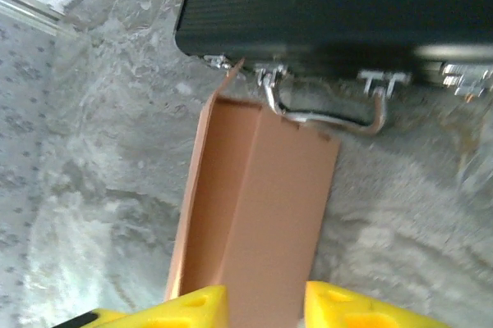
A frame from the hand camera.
To center the box at (261, 168) on the gripper's axis, what sideways and vertical motion is required?
Left 0.2 centimetres, up 0.1 centimetres.
What two moves in the plane at right angles to the fingers would put the TCP in line with the black case at (327, 29)?
(A) right 3.8 centimetres, down 7.1 centimetres (B) left 3.8 centimetres, up 7.1 centimetres (C) right 3.8 centimetres, up 7.1 centimetres (D) left 3.8 centimetres, down 7.1 centimetres
(C) right 3.8 centimetres, up 7.1 centimetres
How far forward, along the gripper's axis, is the black case at (327, 29) from the tips of the jaws?
(A) 4.1 centimetres (B) 14.6 centimetres (C) 7.8 centimetres (D) 27.6 centimetres
(B) 14.6 centimetres
